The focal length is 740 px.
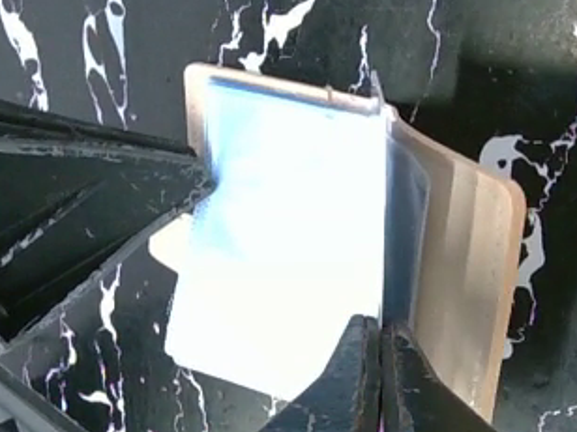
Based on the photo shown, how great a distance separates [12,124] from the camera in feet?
0.68

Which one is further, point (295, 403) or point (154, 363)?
point (154, 363)

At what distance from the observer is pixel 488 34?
0.18m

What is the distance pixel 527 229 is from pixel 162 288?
0.511 ft

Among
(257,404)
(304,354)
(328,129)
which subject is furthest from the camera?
(257,404)

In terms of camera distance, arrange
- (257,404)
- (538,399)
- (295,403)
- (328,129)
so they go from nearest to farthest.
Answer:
(295,403) → (538,399) → (328,129) → (257,404)

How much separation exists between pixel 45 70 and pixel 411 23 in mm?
170

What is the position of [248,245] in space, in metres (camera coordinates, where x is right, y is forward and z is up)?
(-0.012, 0.239, -0.010)

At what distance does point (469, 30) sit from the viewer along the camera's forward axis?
18.2 centimetres

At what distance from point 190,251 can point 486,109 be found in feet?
0.37

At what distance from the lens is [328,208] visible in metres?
0.22

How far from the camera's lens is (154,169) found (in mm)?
226

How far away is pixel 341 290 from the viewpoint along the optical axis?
22.2 centimetres

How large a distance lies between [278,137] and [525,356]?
0.320 feet

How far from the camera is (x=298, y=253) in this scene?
229 mm

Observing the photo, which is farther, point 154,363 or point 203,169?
point 154,363

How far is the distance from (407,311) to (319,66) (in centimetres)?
9.3

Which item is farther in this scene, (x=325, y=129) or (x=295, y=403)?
(x=325, y=129)

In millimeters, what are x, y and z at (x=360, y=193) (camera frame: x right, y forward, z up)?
(21, 210, 6)

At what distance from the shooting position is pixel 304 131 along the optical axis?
0.723 ft

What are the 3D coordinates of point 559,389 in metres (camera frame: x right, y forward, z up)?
(0.072, 0.187, -0.047)

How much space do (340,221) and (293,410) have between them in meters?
0.12

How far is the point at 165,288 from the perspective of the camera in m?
0.29
